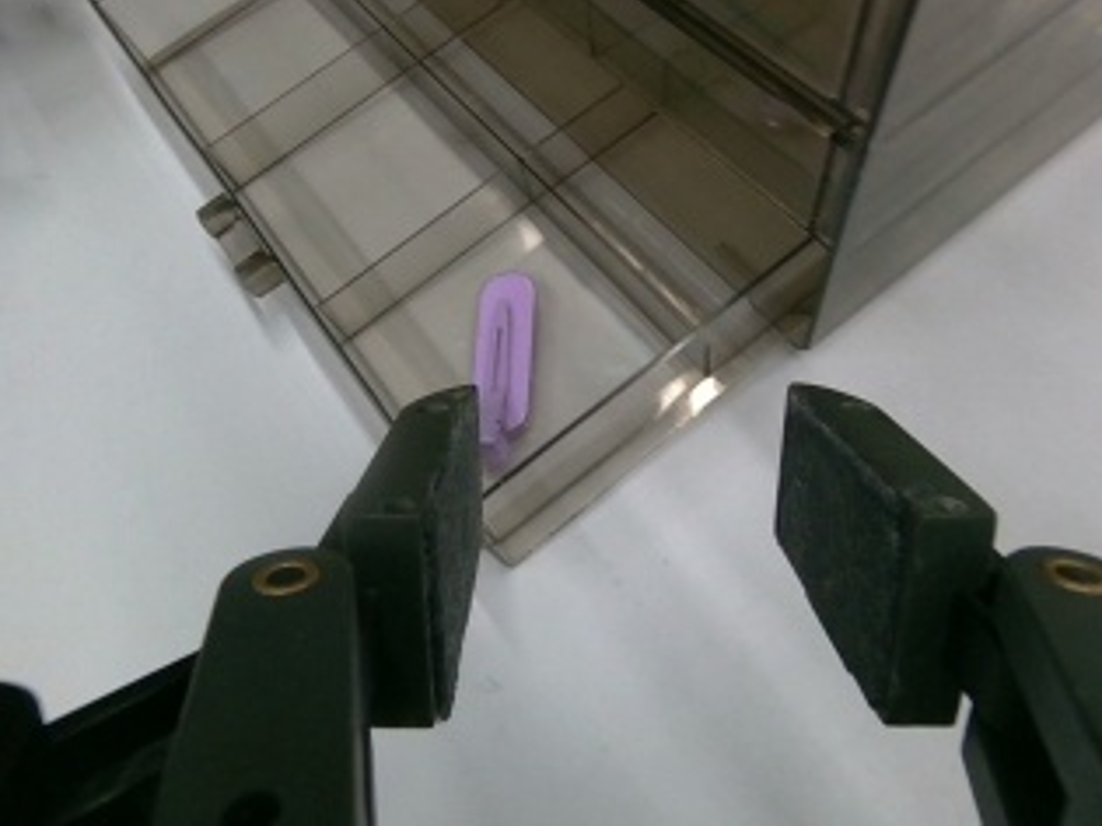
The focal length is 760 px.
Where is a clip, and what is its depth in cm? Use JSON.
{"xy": [509, 362], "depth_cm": 18.9}
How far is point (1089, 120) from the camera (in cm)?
19.3
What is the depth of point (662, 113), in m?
0.21
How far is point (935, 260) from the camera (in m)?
0.19
